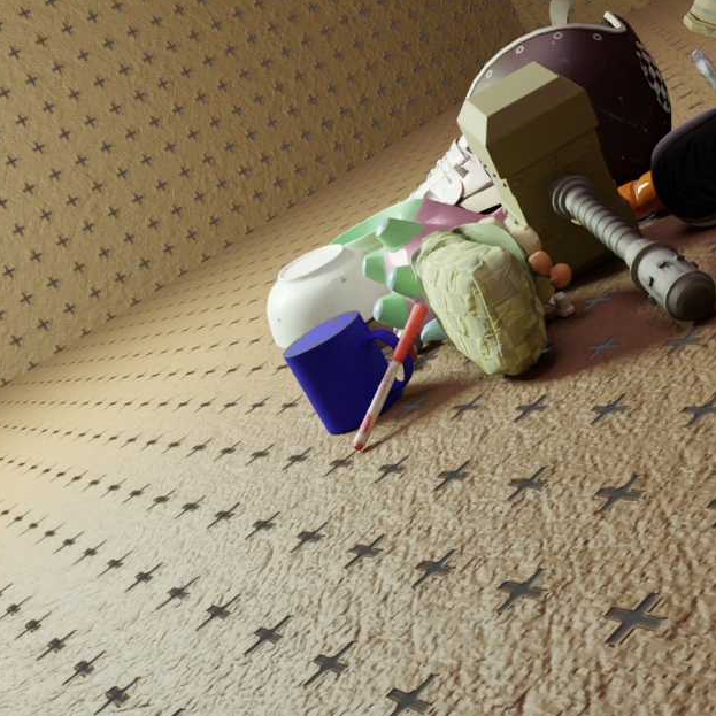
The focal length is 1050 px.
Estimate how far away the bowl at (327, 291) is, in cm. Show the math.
Edge pixels: (269, 330), (388, 288)
True size ≈ 14.2 cm
Apparent size = sqrt((388 - 269)^2 + (330 - 288)^2) = 126 px
Depth = focal length * true size / apparent size = 1050 * 14.2 / 126 = 118.3 cm
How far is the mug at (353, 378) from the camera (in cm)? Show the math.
Edge pixels: (329, 319), (384, 409)
True size ≈ 9.5 cm
Apparent size = sqrt((384 - 329)^2 + (409 - 319)^2) = 105 px
Depth = focal length * true size / apparent size = 1050 * 9.5 / 105 = 95.0 cm
